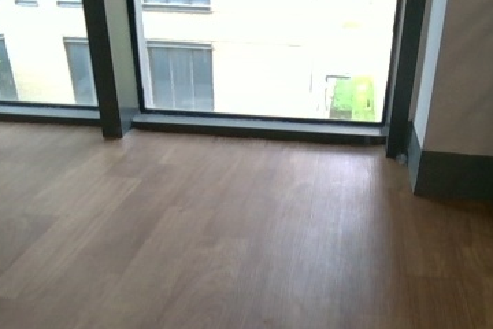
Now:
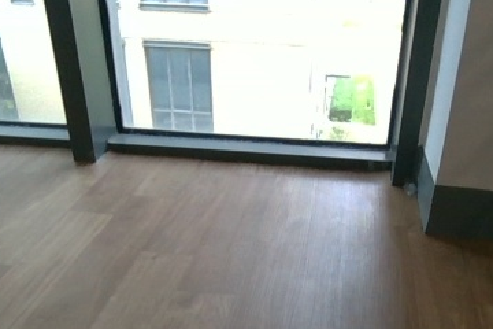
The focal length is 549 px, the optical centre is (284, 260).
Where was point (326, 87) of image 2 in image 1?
[327, 87]
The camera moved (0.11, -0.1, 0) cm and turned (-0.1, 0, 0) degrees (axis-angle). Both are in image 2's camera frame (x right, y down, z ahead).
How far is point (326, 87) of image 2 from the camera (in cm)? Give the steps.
Same point in image 1: (327, 87)
Lens distortion: small
Corrected for the turn = (327, 87) rotated by (0.1, 0, 0) degrees = (327, 86)
Disparity in x = 327 - 326 = 1 px, too small to triangulate
Depth ≈ 164.8 cm
